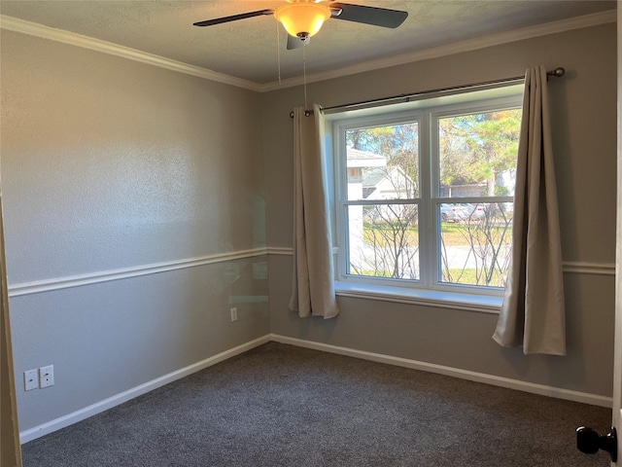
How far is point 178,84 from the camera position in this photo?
3316 mm

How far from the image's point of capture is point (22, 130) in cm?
248

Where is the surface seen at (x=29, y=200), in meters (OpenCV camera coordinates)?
(-1.59, -0.18, 2.51)

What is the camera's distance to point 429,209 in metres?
3.50

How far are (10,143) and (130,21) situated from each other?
944mm

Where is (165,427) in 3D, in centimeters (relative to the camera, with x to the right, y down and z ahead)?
(-86, 114, 262)

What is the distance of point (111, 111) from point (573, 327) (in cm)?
325

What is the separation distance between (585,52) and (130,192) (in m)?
2.99

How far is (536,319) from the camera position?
277 cm

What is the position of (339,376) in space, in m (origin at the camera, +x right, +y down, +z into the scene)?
(0.21, 1.06, 3.31)

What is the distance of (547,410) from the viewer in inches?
106

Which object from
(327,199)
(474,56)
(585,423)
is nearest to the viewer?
(585,423)

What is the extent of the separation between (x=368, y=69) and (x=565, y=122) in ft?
4.74

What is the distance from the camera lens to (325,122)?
3850 mm

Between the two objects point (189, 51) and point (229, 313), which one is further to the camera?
point (229, 313)

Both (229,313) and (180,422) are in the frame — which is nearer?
(180,422)

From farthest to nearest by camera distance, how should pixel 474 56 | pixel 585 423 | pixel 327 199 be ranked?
pixel 327 199, pixel 474 56, pixel 585 423

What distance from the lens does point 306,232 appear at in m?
3.71

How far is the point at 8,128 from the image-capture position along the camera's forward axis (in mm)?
2420

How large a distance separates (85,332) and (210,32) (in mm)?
2002

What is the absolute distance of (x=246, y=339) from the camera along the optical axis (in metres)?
3.94

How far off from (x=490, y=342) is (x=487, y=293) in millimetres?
379

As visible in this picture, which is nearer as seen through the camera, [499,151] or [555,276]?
[555,276]
